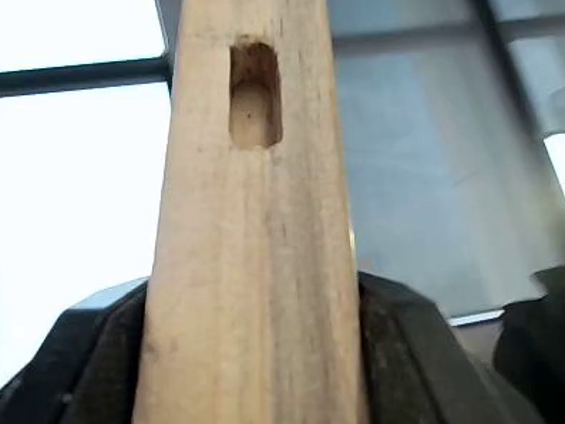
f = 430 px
Which is further off, point (x=259, y=13) or point (x=228, y=215)?
1) point (x=259, y=13)
2) point (x=228, y=215)
1

Could you estimate how far point (x=322, y=124) is from the camera?
1) 0.045 m
2) 0.091 m
2

Depth estimate for point (x=355, y=360), please.
1) 0.070 m
2) 0.113 m
1

What distance is there between point (x=178, y=238) and point (x=228, y=215) (m)?
0.010 m

If I'm looking through this camera, how far away is point (x=161, y=218)?
1) 0.054 m
2) 0.126 m
3) 0.035 m
4) 0.082 m
4

